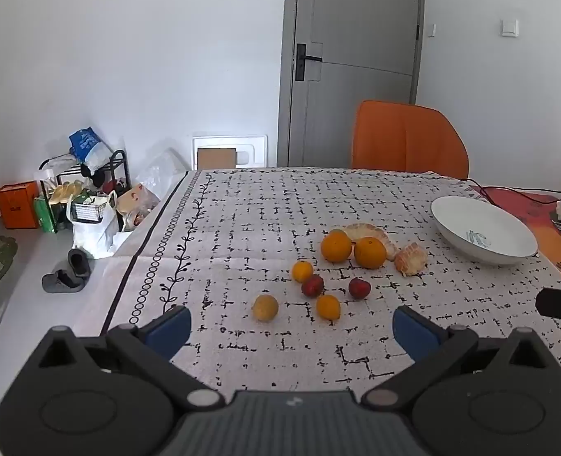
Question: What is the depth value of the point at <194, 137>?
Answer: 180.0 centimeters

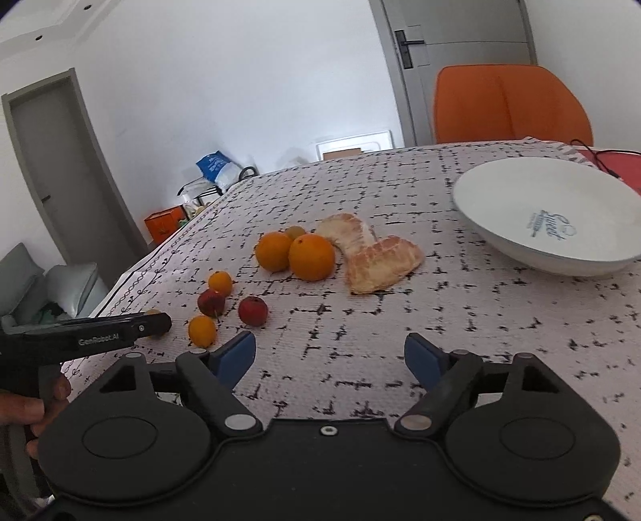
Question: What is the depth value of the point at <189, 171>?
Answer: 210.2 centimeters

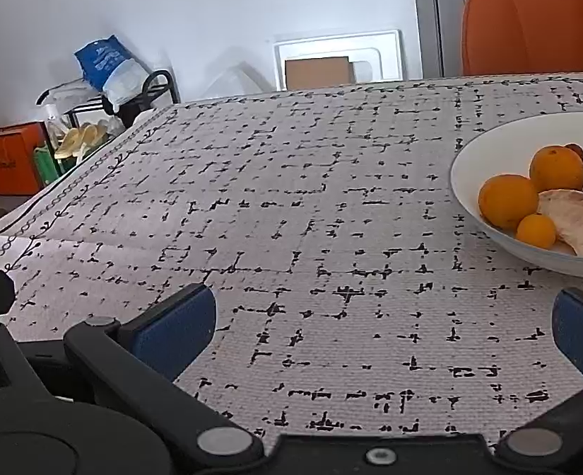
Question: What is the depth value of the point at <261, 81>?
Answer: 197.2 centimeters

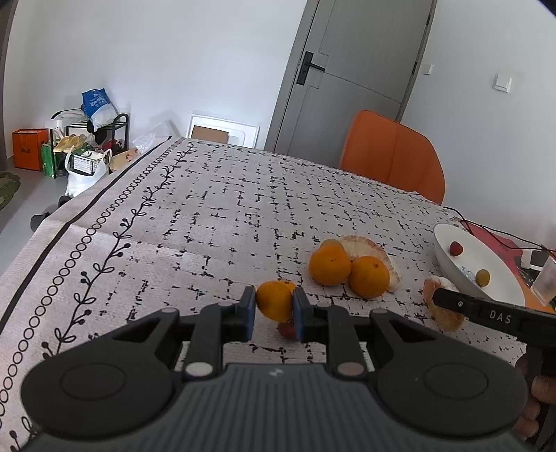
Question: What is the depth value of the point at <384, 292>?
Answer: 25.2 centimeters

